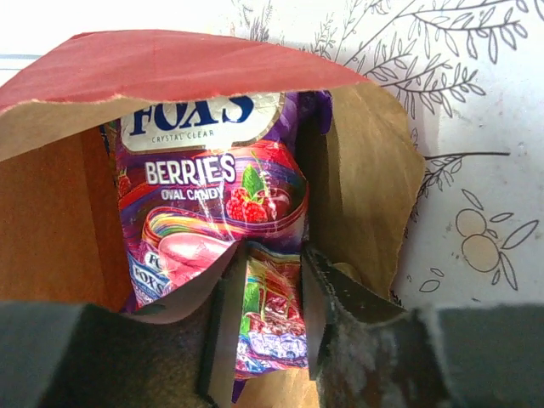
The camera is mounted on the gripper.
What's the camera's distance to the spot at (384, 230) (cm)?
11.1cm.
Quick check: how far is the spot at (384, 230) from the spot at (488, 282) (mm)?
Close to 36mm.
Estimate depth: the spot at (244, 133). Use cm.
It's about 12.3cm away.
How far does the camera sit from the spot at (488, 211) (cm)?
I'd estimate 7.8cm.
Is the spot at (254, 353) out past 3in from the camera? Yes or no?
Yes.
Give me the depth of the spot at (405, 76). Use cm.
Roughly 9.7cm.
